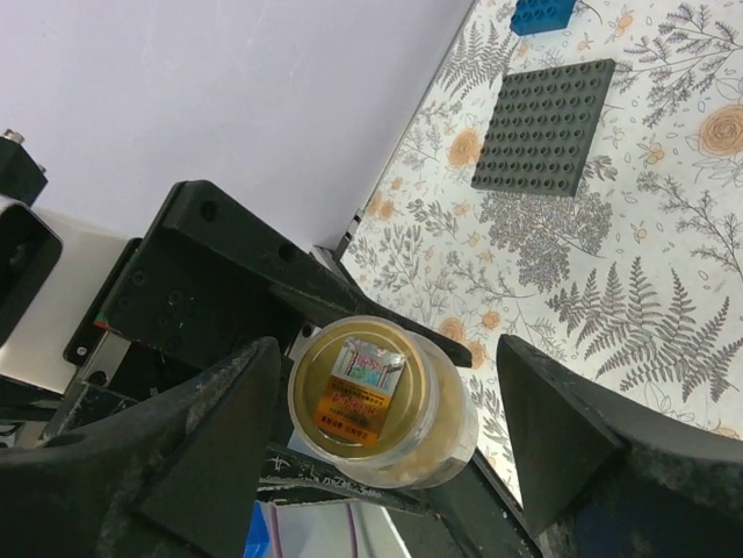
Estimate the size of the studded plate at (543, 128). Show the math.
Actual size: about 12.8 cm
Edges: (522, 192), (561, 66)
Apparent size = sqrt((561 - 522)^2 + (192 - 66)^2) = 132 px
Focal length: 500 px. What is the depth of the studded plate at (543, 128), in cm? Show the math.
Distance = focal length * actual size / apparent size = 500 * 12.8 / 132 = 48.5 cm
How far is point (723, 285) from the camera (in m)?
0.346
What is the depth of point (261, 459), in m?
0.128
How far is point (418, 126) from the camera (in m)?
0.668
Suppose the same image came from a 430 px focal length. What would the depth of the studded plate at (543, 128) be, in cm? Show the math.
Distance = focal length * actual size / apparent size = 430 * 12.8 / 132 = 41.7 cm
